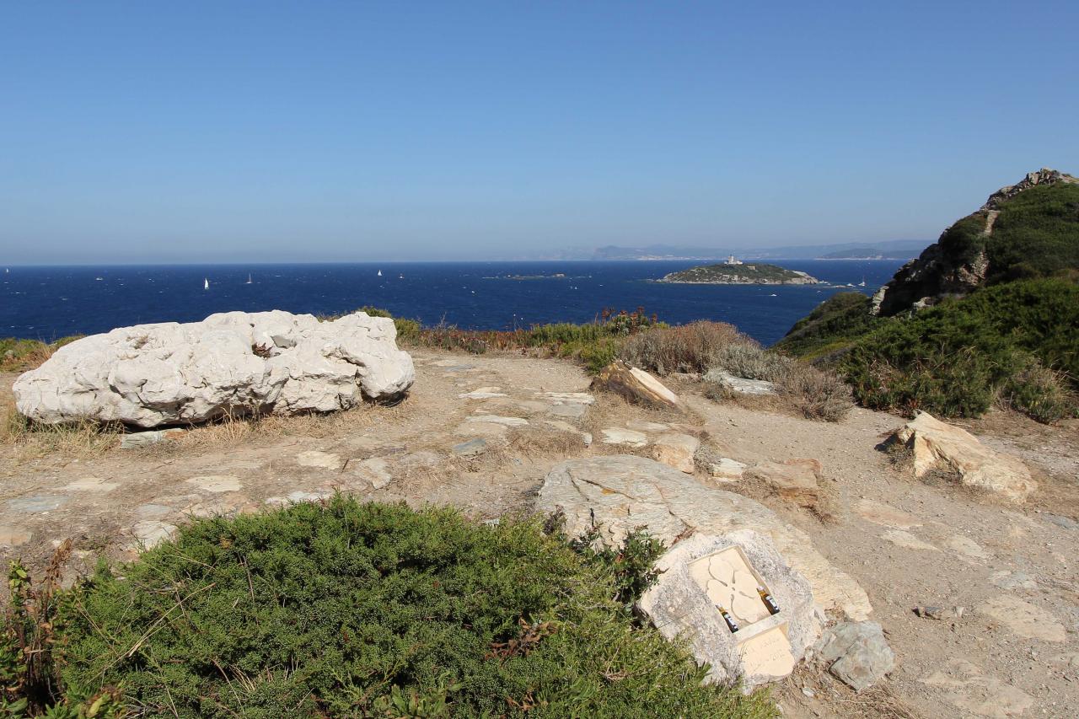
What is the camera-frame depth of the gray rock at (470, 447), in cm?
579.3
